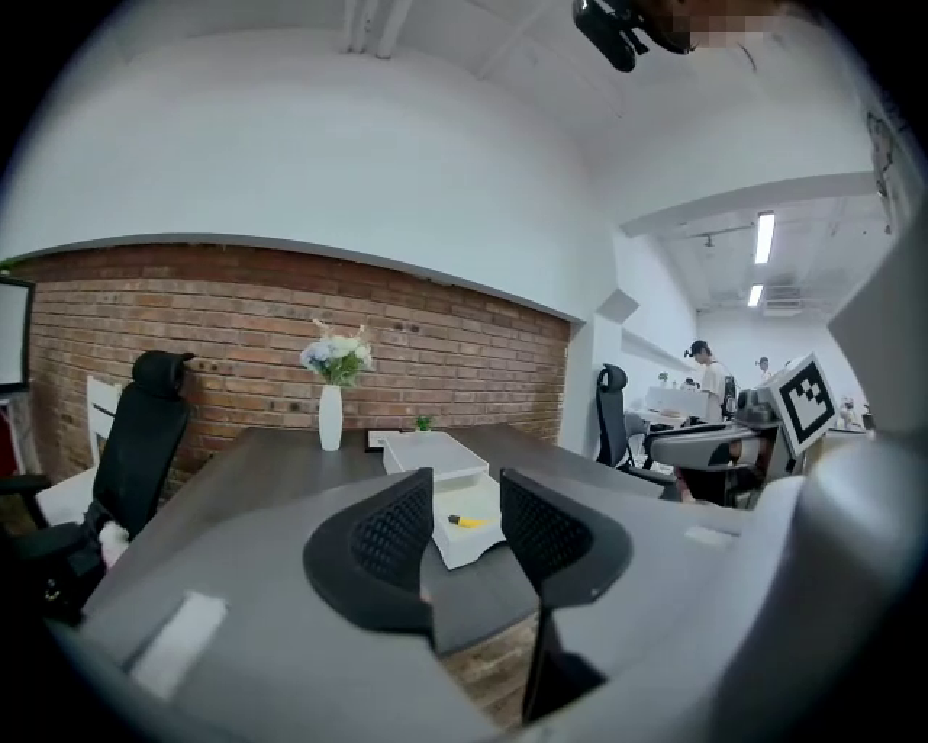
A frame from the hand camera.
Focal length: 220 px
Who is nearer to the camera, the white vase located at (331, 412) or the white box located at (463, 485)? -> white box
